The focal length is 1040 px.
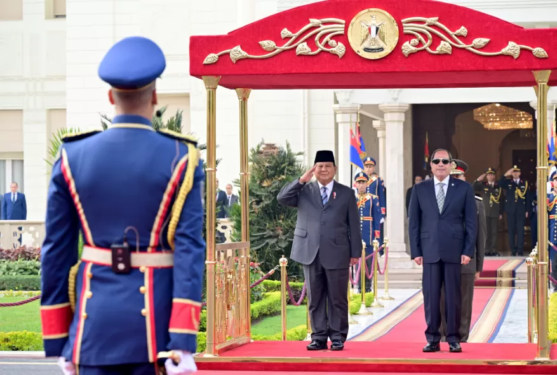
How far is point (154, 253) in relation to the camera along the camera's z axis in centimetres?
416

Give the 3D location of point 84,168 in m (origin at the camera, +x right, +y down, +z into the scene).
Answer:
(-0.79, -0.08, 4.21)

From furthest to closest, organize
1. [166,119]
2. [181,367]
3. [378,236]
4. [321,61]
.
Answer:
[166,119]
[378,236]
[321,61]
[181,367]

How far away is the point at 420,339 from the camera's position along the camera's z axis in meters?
11.7

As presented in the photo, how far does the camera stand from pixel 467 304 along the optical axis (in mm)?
10133

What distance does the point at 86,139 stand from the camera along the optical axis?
434cm

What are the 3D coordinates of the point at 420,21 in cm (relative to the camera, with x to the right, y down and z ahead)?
(116, -135, 848)

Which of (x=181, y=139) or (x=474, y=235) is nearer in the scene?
(x=181, y=139)

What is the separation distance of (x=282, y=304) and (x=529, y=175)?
18588mm

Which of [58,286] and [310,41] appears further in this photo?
[310,41]

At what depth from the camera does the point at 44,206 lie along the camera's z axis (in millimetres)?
28078

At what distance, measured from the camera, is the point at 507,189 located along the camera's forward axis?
2395cm

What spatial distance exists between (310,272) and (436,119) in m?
17.3

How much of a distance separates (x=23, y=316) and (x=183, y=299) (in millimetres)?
11639

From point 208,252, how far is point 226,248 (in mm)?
428

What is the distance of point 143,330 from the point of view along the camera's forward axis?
4.09 m

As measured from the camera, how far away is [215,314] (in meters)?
8.88

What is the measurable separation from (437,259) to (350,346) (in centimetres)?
113

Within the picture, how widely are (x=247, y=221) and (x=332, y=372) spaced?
2.09 m

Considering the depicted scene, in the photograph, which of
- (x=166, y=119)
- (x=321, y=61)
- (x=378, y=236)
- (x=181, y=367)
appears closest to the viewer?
(x=181, y=367)

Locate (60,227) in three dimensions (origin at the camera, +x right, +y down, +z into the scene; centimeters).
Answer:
(-88, 16, 419)

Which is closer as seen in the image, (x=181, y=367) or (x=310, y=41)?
(x=181, y=367)

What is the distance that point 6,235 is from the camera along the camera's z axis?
21.2 m
